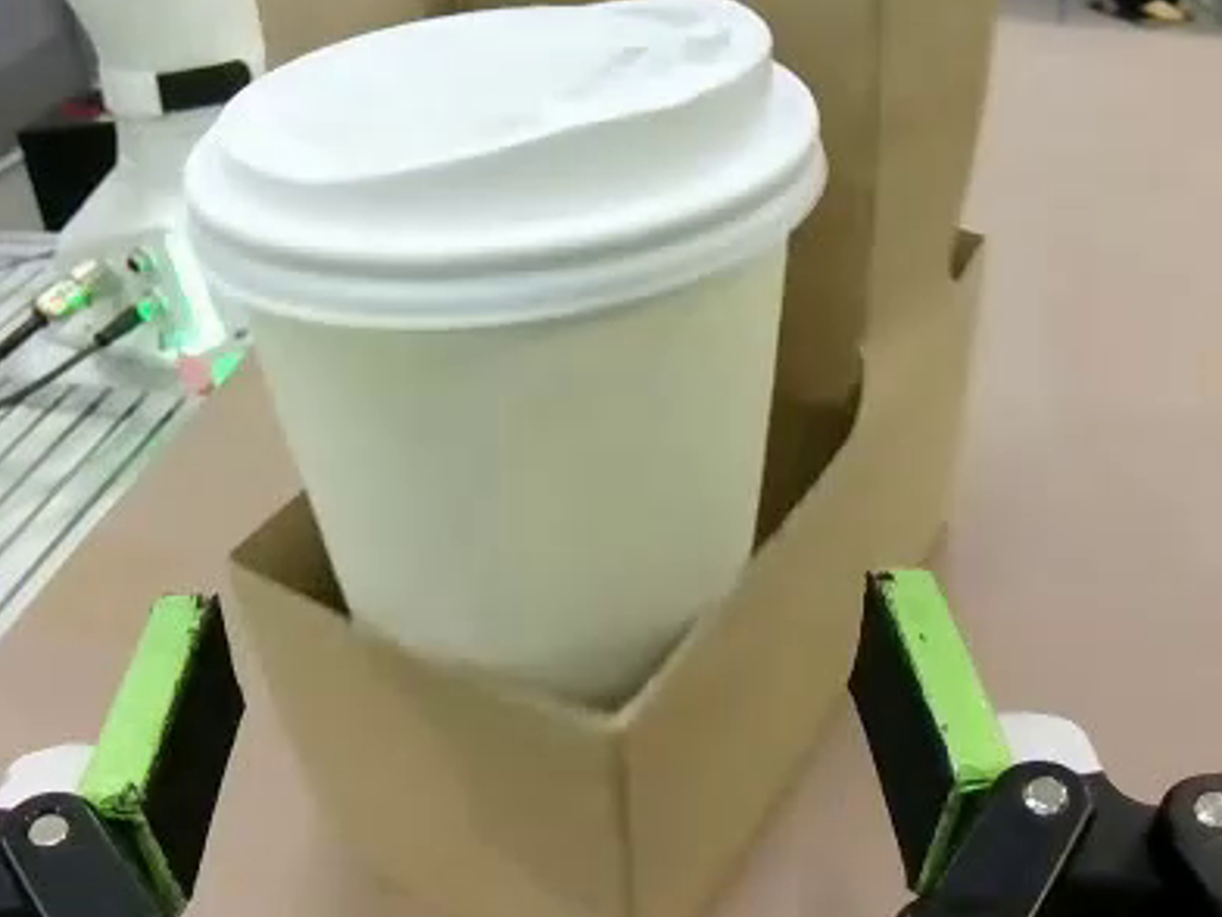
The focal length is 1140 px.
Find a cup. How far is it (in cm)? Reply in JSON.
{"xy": [494, 232], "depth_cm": 12.0}
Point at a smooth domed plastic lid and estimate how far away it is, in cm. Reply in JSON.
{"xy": [481, 169], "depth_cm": 12.0}
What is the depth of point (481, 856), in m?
0.194
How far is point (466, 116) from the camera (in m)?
0.129
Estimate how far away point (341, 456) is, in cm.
14.7
